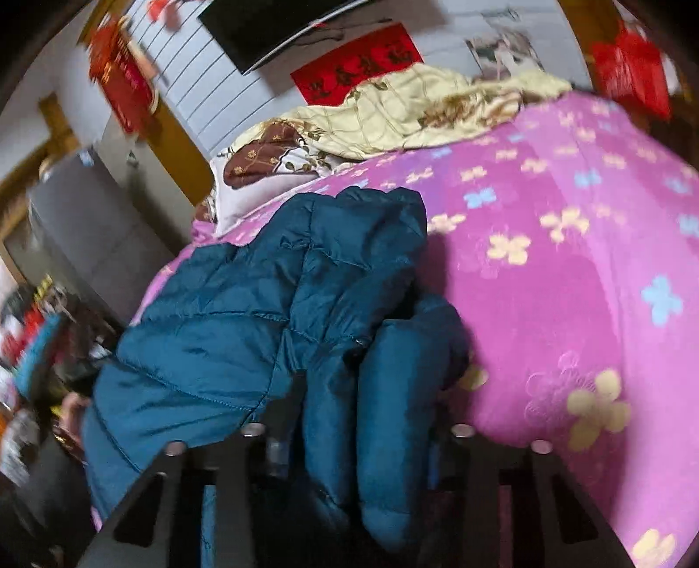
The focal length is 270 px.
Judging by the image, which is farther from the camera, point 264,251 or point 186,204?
point 186,204

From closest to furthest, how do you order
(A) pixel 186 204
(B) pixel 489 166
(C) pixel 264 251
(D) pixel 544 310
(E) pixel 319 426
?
(E) pixel 319 426, (D) pixel 544 310, (C) pixel 264 251, (B) pixel 489 166, (A) pixel 186 204

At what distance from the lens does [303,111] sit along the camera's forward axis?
2.739 ft

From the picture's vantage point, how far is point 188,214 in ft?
5.03

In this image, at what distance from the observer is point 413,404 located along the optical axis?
0.08 m

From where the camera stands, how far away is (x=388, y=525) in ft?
0.20

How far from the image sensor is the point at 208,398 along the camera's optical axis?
0.14 m

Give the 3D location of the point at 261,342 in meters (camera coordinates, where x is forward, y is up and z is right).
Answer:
(0.155, -0.034, -0.053)

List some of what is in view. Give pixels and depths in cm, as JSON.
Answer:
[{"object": "blue jacket", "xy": [245, 314], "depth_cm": 17.0}, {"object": "pink flowered bedspread", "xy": [569, 279], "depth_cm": 13.6}, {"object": "cream quilt", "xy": [407, 116], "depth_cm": 69.8}]

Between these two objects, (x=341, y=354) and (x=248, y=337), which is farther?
(x=248, y=337)

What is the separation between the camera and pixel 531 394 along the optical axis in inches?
4.09

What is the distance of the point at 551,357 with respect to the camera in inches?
4.35

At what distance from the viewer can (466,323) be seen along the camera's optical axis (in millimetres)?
157

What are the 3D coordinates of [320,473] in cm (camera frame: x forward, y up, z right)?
(7.3, -6.1, -1.0)

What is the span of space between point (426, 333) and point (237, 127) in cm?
137.4

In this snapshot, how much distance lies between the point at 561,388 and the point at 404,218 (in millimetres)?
142

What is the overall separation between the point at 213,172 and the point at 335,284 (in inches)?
41.03

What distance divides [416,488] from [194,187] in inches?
67.13
